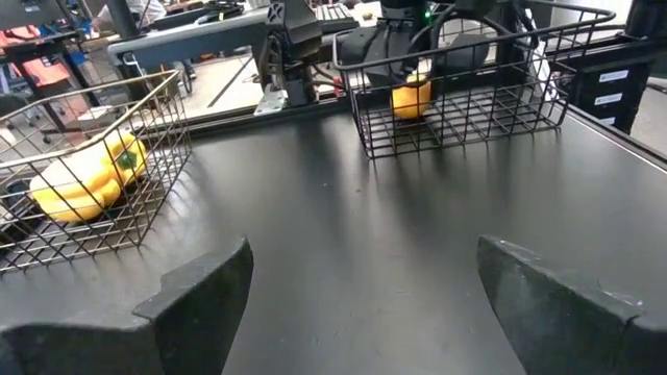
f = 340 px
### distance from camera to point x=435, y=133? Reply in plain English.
Maybe 44.6 centimetres.

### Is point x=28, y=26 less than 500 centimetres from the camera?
Yes

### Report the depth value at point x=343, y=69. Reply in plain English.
36.6 centimetres from the camera.

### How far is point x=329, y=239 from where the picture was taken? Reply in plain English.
Somewhere near 31.7 centimetres.

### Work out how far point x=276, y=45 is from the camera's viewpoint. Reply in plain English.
I'd say 52.1 centimetres.

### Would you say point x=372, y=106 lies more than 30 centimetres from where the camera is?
Yes

